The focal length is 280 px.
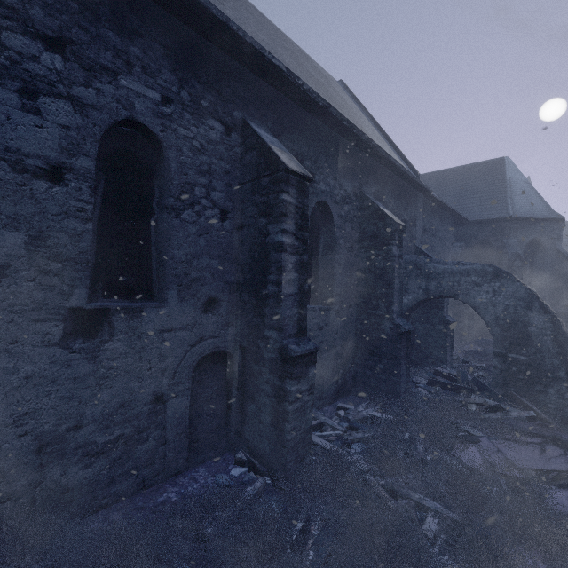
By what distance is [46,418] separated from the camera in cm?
344

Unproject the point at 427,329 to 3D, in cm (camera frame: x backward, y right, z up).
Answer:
(-1098, 554, -177)

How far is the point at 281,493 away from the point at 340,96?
12.9 meters

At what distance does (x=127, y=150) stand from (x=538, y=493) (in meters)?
8.14

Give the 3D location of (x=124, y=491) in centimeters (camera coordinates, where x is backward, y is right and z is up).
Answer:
(-409, -229, -298)

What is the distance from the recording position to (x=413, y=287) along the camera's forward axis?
32.9 ft

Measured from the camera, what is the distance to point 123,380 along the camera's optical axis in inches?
158

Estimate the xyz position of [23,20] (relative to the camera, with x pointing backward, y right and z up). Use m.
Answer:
(-3.17, -2.90, 2.93)

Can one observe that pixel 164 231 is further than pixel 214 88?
No

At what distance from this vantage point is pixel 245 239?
5145 millimetres

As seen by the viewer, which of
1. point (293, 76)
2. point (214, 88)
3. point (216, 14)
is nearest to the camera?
point (216, 14)

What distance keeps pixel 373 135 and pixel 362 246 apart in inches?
207

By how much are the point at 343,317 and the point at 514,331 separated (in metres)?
4.68

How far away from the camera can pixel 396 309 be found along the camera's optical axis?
770 cm

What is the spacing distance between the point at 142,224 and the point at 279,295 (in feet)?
7.89

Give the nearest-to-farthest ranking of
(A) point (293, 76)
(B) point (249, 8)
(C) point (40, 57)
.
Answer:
(C) point (40, 57)
(A) point (293, 76)
(B) point (249, 8)

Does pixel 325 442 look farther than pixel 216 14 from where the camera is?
Yes

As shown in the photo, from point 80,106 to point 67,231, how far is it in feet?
5.19

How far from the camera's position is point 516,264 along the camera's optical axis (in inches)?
598

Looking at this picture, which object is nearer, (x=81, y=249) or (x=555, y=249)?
(x=81, y=249)

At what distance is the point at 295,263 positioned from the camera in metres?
4.68

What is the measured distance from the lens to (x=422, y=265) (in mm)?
9820

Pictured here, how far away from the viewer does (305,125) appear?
257 inches
